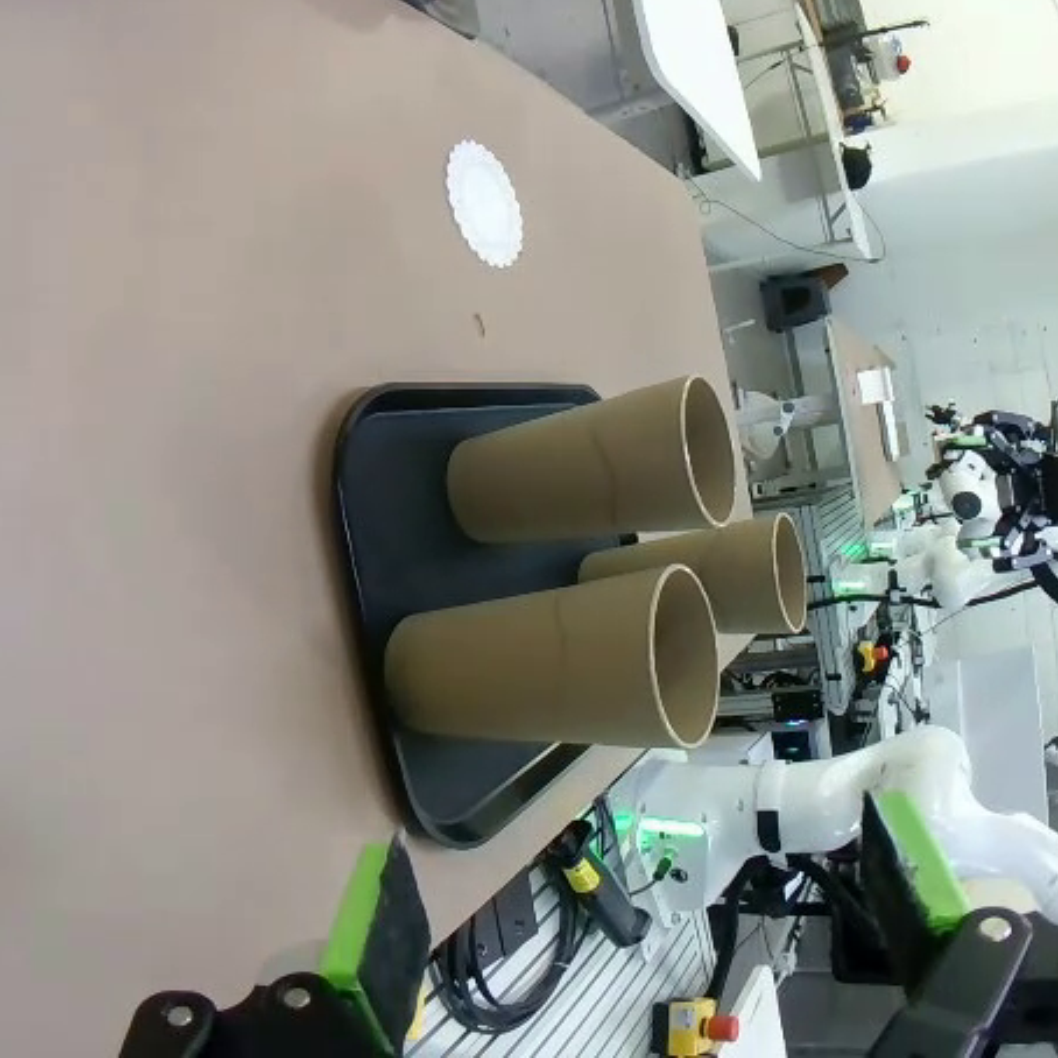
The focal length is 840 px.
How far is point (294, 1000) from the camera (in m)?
0.089
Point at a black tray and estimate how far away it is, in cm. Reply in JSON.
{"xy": [408, 555], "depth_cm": 45.7}
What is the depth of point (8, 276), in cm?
23.8
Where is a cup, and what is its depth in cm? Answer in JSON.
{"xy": [600, 660], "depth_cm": 36.3}
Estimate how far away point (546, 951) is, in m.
0.802
